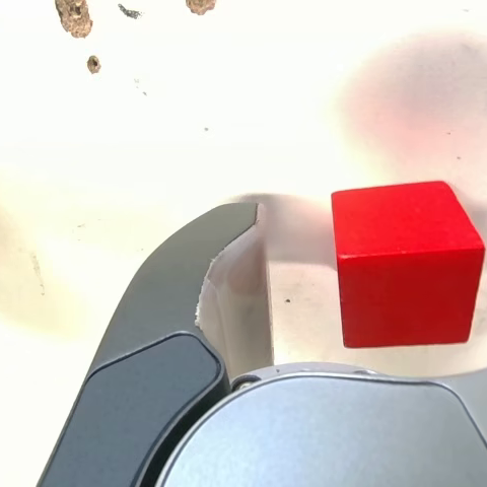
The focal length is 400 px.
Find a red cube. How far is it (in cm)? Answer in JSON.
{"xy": [409, 246], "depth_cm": 10.9}
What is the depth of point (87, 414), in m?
0.064
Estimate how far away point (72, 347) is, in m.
0.213
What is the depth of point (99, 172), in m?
0.150
